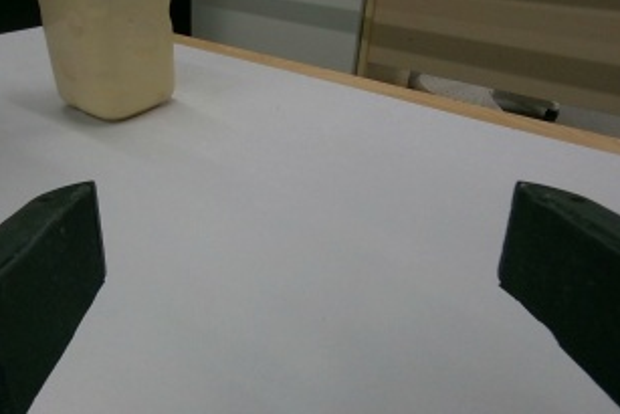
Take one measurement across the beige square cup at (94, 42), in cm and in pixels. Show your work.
True size ≈ 9.8 cm
Endpoints: (48, 46), (173, 36)
Apparent size = √((173 − 48)² + (46 − 36)²) = 125 px
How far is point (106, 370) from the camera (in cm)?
16.7
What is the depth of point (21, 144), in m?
0.322
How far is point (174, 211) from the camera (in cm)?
25.7
